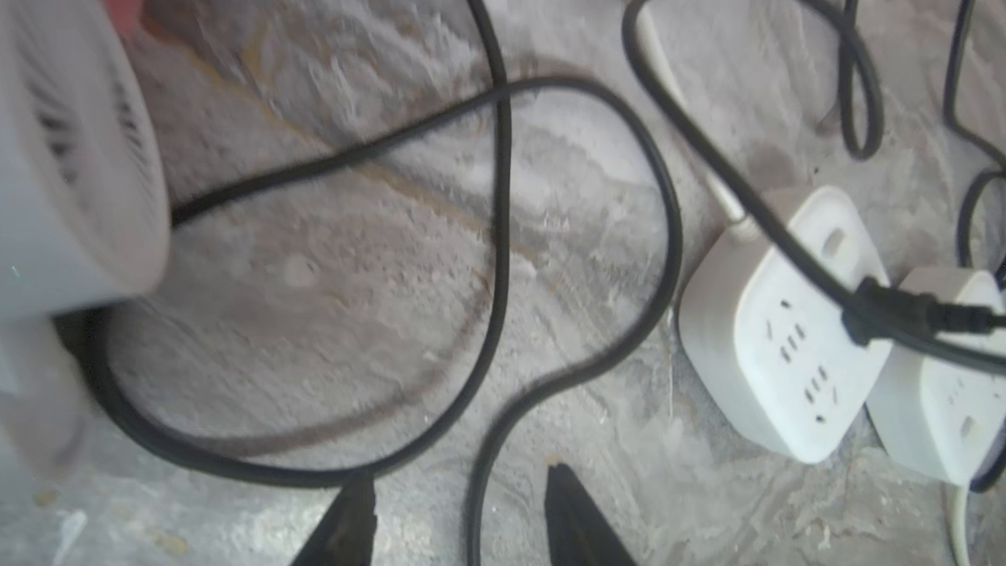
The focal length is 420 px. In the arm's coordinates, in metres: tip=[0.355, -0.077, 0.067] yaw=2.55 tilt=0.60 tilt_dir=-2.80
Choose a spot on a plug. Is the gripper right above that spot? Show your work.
Plug: pixel (786, 374)
Spot straight below the gripper: (404, 407)
Error right in the picture ≈ 0.152 m
Error up in the picture ≈ 0.003 m
Picture right, in the arm's axes = (cos(yaw), sin(yaw)) = (cos(2.55), sin(2.55)) = (-0.830, 0.558)
Picture up, in the arm's axes = (-sin(yaw), cos(yaw)) = (-0.558, -0.830)
Move = error right × picture right + error up × picture up = 0.152 × (-0.830, 0.558) + 0.003 × (-0.558, -0.830) = (-0.128, 0.082) m
New position = tip + move = (0.355, -0.077) + (-0.128, 0.082) = (0.227, 0.005) m
Distance to move = √((-0.128)² + 0.082²) = 0.152 m
Lined up (within 0.02 m)? 0.152 ≥ 0.02, so no
